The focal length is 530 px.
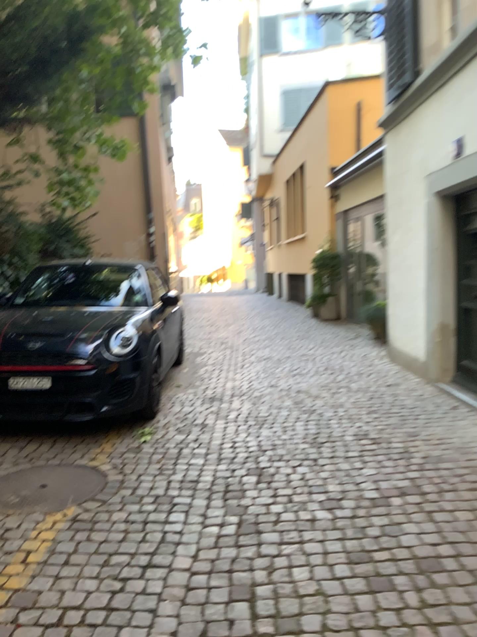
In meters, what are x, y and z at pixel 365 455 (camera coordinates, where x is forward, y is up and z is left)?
(3.45, -0.94, -0.84)

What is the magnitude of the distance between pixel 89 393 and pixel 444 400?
9.82 ft

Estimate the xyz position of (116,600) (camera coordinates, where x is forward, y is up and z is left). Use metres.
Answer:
(2.11, -1.15, 0.48)

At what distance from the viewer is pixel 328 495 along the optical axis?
2914mm

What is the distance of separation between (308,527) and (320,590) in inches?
18.9

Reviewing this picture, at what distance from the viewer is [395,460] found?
333 centimetres

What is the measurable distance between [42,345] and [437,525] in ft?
10.2

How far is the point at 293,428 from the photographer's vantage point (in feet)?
13.5

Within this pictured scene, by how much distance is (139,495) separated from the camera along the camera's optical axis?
9.86ft

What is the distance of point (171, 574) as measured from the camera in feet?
7.44

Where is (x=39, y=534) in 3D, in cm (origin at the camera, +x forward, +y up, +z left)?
(257, -109, 97)

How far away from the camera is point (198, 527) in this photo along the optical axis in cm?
264

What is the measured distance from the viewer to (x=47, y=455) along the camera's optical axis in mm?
3635

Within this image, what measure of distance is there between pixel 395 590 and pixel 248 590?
58cm

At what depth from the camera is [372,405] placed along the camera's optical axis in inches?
179

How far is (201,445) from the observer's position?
3828 mm
